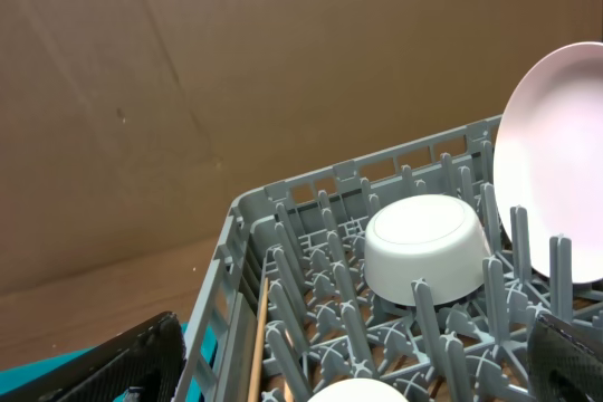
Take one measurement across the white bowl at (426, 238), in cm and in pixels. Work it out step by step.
True span ~ 10.1 cm
Edges: (365, 250), (489, 250)
Apparent span = 489 - 365 = 124 px
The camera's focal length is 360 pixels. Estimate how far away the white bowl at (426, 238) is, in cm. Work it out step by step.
Distance = focal length * true span / apparent span = 360 * 10.1 / 124 = 29.3 cm
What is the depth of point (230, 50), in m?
0.516
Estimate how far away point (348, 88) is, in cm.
55.6
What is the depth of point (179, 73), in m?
0.520
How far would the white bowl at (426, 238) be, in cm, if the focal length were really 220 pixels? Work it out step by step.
Distance = focal length * true span / apparent span = 220 * 10.1 / 124 = 17.9 cm
